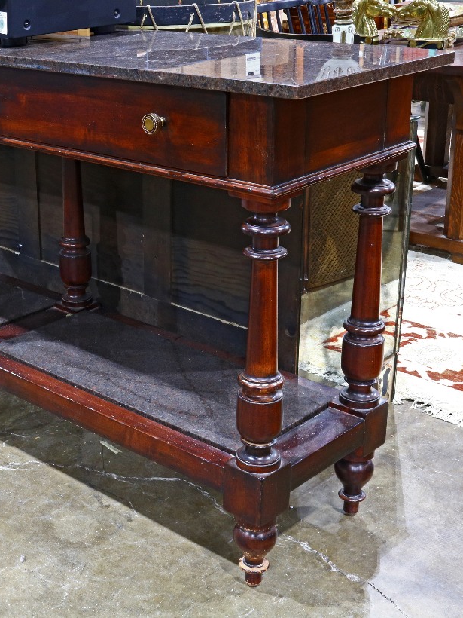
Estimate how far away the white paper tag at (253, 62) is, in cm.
177.9
